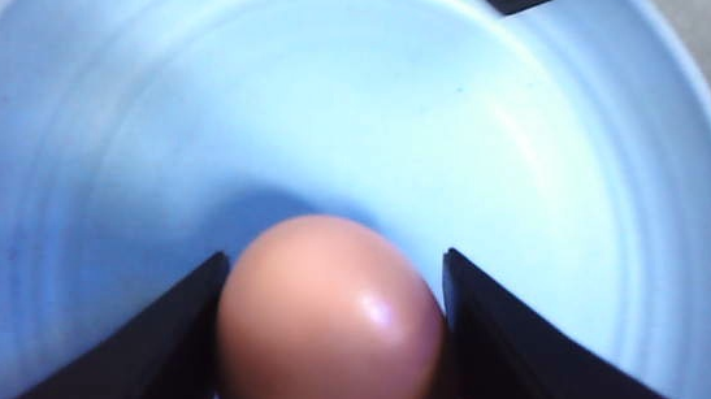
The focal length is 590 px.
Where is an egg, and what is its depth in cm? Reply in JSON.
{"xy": [333, 329], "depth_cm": 9.4}
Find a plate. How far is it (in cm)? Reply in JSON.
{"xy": [258, 40], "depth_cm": 16.7}
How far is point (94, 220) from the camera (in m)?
0.147
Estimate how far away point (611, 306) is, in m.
0.167
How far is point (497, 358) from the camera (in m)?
0.092
